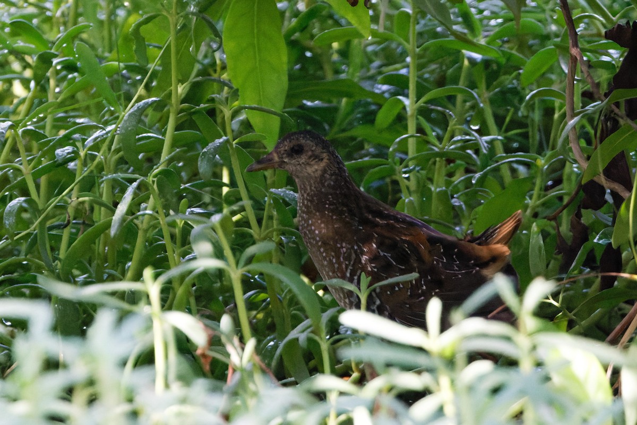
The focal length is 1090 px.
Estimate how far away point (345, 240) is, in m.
0.70
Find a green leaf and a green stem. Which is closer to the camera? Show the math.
Green leaf: at (330, 91), depth ≈ 76.9 cm
Green stem: at (241, 179), depth ≈ 61.0 cm
Compare the depths: 61.0 < 76.9
Answer: green stem
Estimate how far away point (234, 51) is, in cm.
62.8
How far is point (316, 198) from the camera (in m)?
0.74
